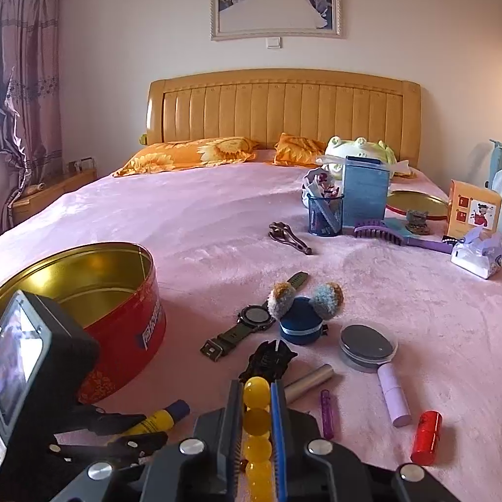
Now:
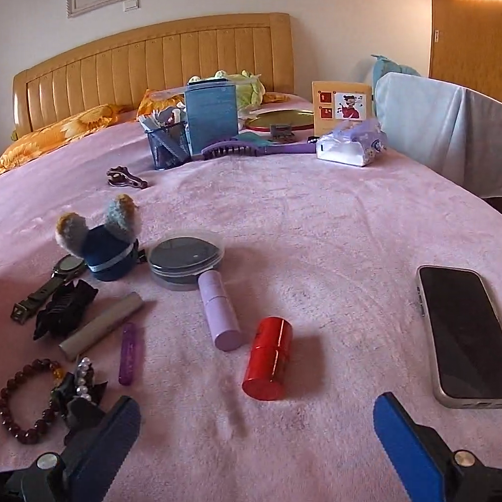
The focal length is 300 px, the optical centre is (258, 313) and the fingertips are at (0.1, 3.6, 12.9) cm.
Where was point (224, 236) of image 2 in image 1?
[389, 330]
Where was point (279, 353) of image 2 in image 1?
[435, 436]
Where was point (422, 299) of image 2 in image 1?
out of view
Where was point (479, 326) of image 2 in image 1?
out of view
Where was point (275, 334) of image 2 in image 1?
[434, 423]
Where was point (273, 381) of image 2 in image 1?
[430, 454]
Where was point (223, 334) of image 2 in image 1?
[401, 417]
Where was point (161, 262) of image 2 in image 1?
[353, 346]
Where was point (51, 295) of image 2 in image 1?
[244, 342]
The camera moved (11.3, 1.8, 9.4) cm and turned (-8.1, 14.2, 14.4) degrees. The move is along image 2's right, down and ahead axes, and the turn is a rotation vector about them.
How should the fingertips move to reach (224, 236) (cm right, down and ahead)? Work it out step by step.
Match in image 1: (389, 330)
Lens distortion: too large to triangulate
Estimated depth ≈ 32.7 cm
Right of the camera ≈ -3.9 cm
Down from the camera ≈ -8.7 cm
From the fingertips = (right, down, depth) - fingertips = (-3.9, -8.7, 32.7) - (0.1, 3.6, 12.9) = (-4.0, -12.3, 19.8) cm
Between the fingers? no
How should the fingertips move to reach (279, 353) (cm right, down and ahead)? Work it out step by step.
Match in image 1: (435, 436)
Lens distortion: too large to triangulate
Estimated depth ≈ 18.8 cm
Right of the camera = (x - centre x) · depth / focal length = (279 - 258) · 18.8 / 300 = 1.3 cm
Down from the camera = (y - centre y) · depth / focal length = (353 - 313) · 18.8 / 300 = 2.5 cm
From the fingertips = (right, down, depth) - fingertips = (1.3, 2.5, 18.8) - (0.1, 3.6, 12.9) = (1.2, -1.1, 5.9) cm
Between the fingers? no
